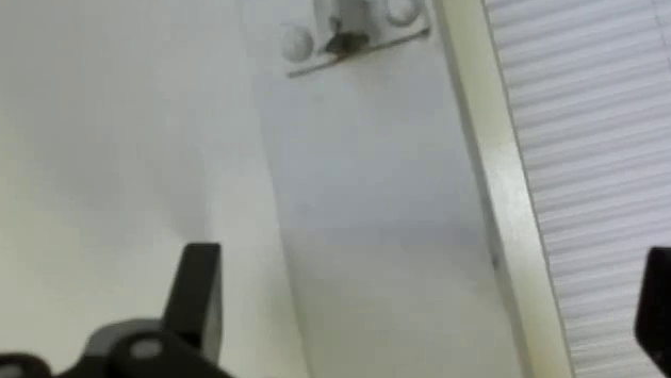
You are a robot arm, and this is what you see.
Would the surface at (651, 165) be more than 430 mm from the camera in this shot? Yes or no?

Yes

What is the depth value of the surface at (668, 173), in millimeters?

719 mm

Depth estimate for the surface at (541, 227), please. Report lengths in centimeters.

73.4 cm

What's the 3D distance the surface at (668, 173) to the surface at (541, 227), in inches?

4.7 in

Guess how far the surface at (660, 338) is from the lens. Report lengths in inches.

6.2 in

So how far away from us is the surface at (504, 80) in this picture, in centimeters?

74.9 cm

